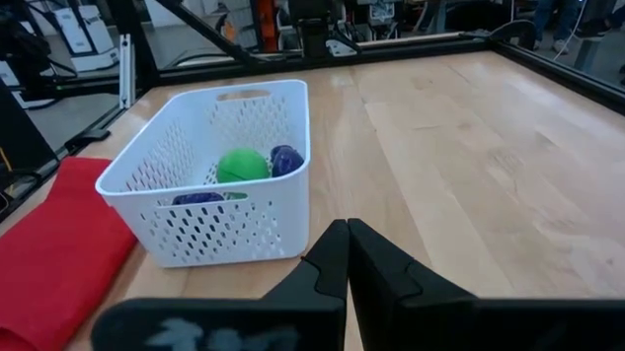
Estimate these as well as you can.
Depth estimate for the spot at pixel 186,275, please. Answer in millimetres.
251 mm

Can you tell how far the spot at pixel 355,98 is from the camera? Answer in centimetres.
49.6 cm

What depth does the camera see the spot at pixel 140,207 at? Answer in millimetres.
211 mm

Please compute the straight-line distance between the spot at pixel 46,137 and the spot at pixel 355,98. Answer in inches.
99.4 in

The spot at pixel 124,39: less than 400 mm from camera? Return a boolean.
false

